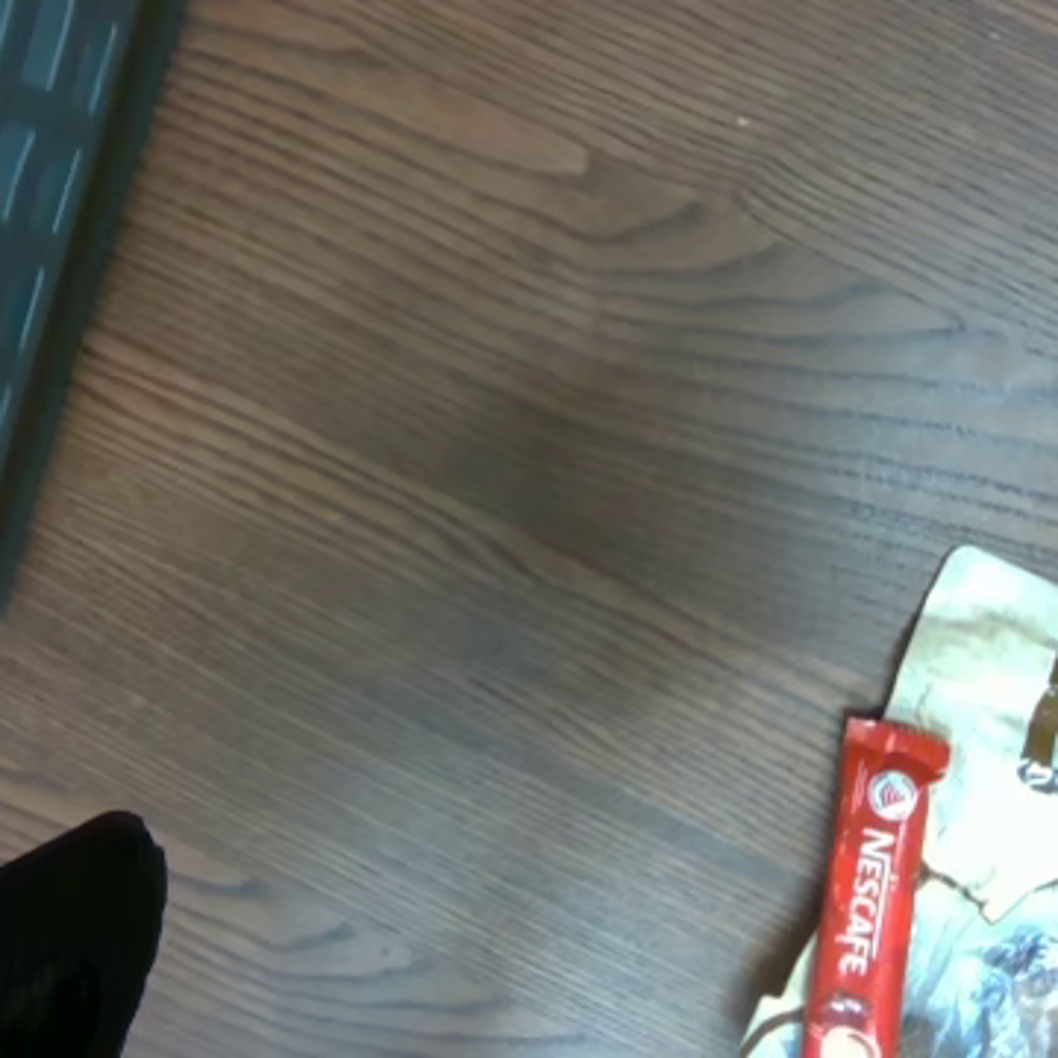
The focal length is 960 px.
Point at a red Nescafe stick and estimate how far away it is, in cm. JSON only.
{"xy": [891, 753], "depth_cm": 30.9}
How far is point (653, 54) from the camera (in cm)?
30.3
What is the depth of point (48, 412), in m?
0.321
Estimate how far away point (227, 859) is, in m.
0.348
